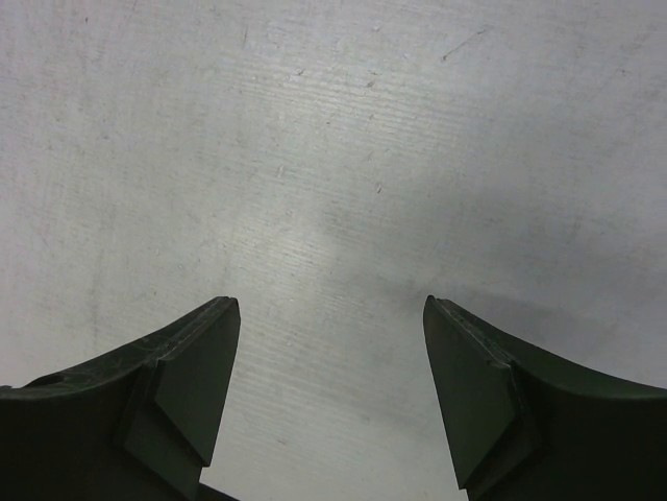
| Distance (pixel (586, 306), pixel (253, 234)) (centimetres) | 17.3 |
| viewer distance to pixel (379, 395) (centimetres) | 23.0 |
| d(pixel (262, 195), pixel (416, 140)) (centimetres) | 8.7 |
